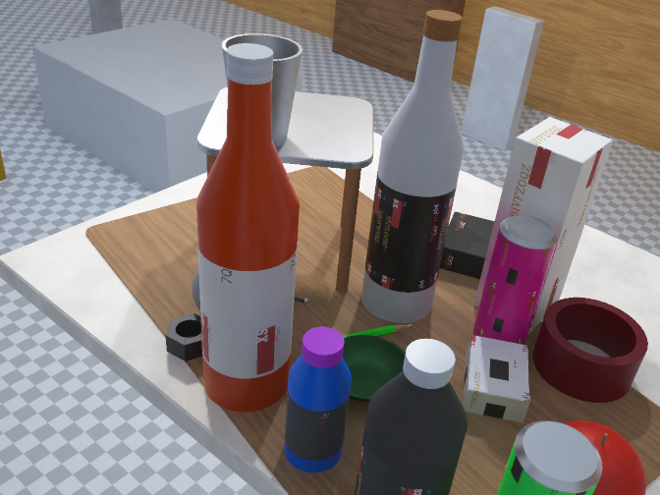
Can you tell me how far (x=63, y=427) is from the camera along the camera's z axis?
4.862 ft

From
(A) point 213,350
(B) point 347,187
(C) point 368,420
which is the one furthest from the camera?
(B) point 347,187

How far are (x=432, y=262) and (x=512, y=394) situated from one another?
14.9cm

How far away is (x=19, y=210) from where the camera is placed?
214.1 cm

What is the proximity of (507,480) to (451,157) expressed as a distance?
287mm

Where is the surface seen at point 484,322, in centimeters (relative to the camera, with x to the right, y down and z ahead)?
(15.1, 7.3, 66.4)

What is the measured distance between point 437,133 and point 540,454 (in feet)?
0.960

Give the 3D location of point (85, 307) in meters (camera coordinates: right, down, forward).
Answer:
(-0.240, 0.059, 0.692)

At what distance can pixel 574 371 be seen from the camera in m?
0.618

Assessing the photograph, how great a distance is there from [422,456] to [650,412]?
12.53 inches

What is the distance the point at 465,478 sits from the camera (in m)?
0.550

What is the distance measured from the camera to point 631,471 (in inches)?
18.85

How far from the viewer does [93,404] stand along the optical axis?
1.540 metres

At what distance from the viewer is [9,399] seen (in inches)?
60.46

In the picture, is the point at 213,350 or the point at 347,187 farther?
the point at 347,187

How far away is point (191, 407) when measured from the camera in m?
0.596

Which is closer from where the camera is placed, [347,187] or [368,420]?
[368,420]

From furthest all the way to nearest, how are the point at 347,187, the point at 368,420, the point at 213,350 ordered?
the point at 347,187, the point at 213,350, the point at 368,420

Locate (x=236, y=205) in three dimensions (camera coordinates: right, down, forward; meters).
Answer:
(-0.065, -0.029, 0.484)

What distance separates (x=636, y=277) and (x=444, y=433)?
1.619 feet

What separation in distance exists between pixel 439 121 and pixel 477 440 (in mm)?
276

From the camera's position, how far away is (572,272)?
804 millimetres
